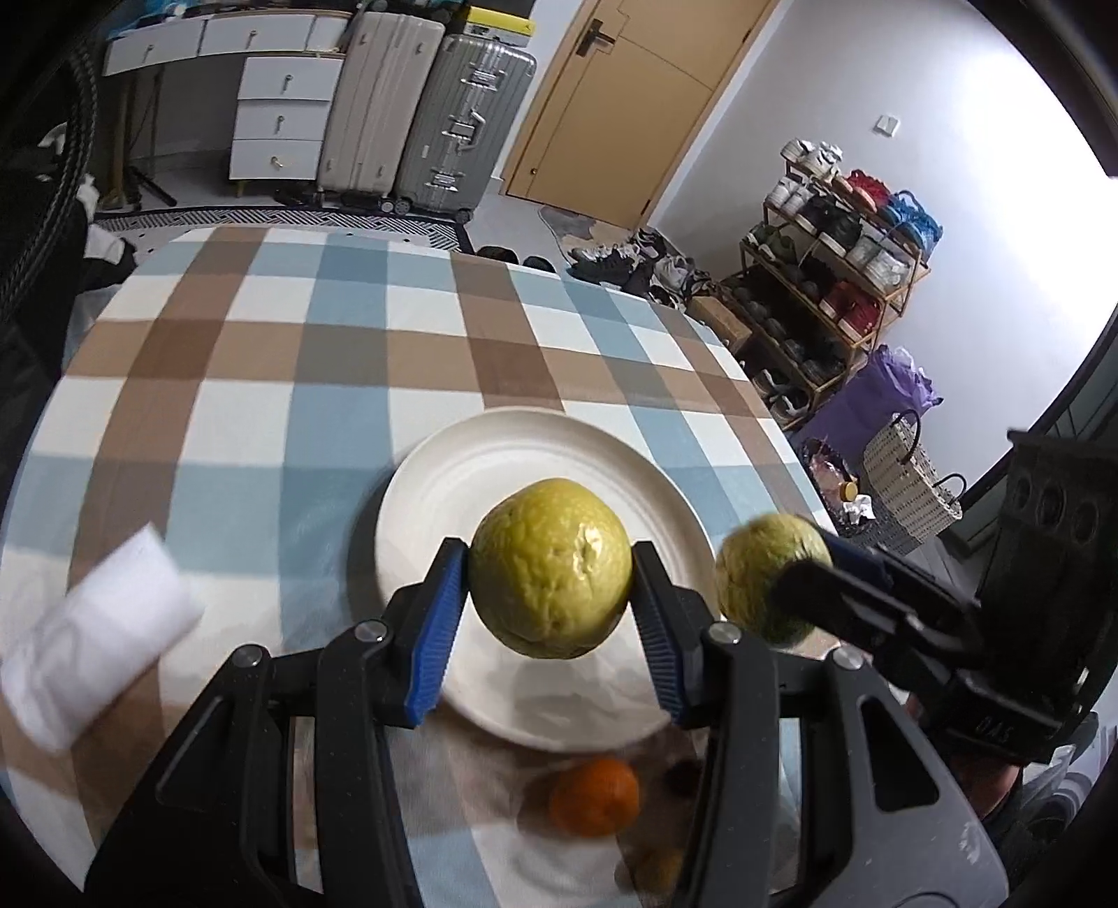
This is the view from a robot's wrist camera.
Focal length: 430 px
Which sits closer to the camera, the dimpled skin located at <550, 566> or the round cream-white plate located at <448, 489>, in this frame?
The dimpled skin.

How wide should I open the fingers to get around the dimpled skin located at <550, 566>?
Approximately 4.6cm.

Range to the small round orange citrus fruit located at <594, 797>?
Approximately 12.6cm.

